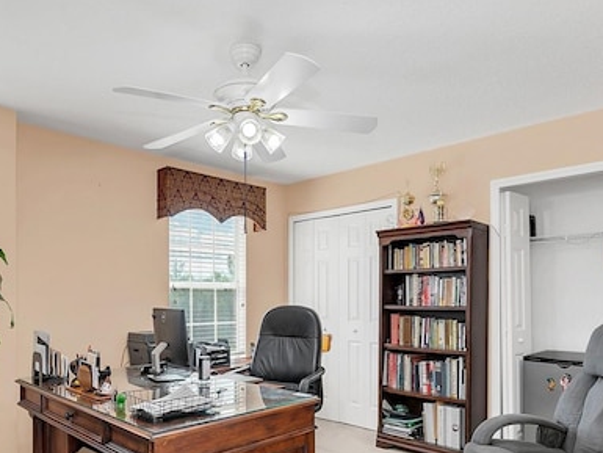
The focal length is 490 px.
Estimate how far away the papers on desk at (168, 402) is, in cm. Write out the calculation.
Endpoints: (132, 413), (212, 397)
Physical size ~ 33.9 cm
Size in pixels = sqrt((212 - 132)**2 + (413 - 397)**2) = 82 px
Depth = focal length * physical size / size in pixels = 490 * 33.9 / 82 = 202.6 cm
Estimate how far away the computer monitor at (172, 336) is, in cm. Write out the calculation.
Endpoints: (167, 307), (175, 366)
Physical size ~ 34.3 cm
Size in pixels = sqrt((175 - 167)**2 + (366 - 307)**2) = 60 px
Depth = focal length * physical size / size in pixels = 490 * 34.3 / 60 = 280.1 cm
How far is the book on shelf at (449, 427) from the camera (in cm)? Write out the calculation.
Endpoints: (451, 405), (451, 448)
Physical size ~ 33.2 cm
Size in pixels = 448 - 405 = 43 px
Depth = focal length * physical size / size in pixels = 490 * 33.2 / 43 = 378.3 cm
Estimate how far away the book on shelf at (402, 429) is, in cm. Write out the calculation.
Endpoints: (382, 427), (421, 429)
Physical size ~ 32.4 cm
Size in pixels = sqrt((421 - 382)**2 + (429 - 427)**2) = 39 px
Depth = focal length * physical size / size in pixels = 490 * 32.4 / 39 = 407.1 cm
